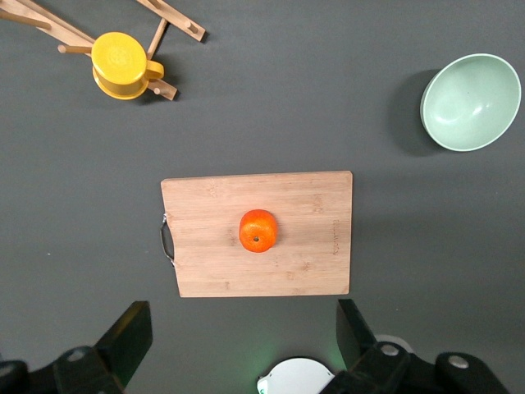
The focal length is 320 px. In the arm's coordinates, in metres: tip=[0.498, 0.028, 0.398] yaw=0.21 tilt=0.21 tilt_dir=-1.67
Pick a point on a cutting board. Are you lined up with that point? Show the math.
Cutting board: pixel (307, 263)
Where the gripper would land: (273, 169)
Error right in the image: about 0.059 m
Error up in the image: about -0.174 m
Image right, in the arm's axes = (cos(yaw), sin(yaw)) = (cos(0.21), sin(0.21)) = (0.978, 0.208)
Image up, in the arm's axes = (-sin(yaw), cos(yaw)) = (-0.208, 0.978)
Move = error right * image right + error up * image up = 0.059 * (0.978, 0.208) + (-0.174) * (-0.208, 0.978) = (0.094, -0.158) m
New position = tip + move = (0.498, 0.028) + (0.094, -0.158) = (0.592, -0.130) m
Length of the move = sqrt(0.094^2 + (-0.158)^2) = 0.184 m
Lined up (within 0.02 m)? 0.184 >= 0.02, so no
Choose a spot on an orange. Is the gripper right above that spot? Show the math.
Orange: pixel (257, 227)
Where the gripper would land: (273, 169)
Error right in the image: about -0.024 m
Error up in the image: about -0.081 m
Image right, in the arm's axes = (cos(yaw), sin(yaw)) = (cos(0.21), sin(0.21)) = (0.978, 0.208)
Image up, in the arm's axes = (-sin(yaw), cos(yaw)) = (-0.208, 0.978)
Move = error right * image right + error up * image up = -0.024 * (0.978, 0.208) + (-0.081) * (-0.208, 0.978) = (-0.007, -0.084) m
New position = tip + move = (0.498, 0.028) + (-0.007, -0.084) = (0.491, -0.056) m
Length of the move = sqrt((-0.007)^2 + (-0.084)^2) = 0.084 m
Lined up (within 0.02 m)? 0.084 >= 0.02, so no
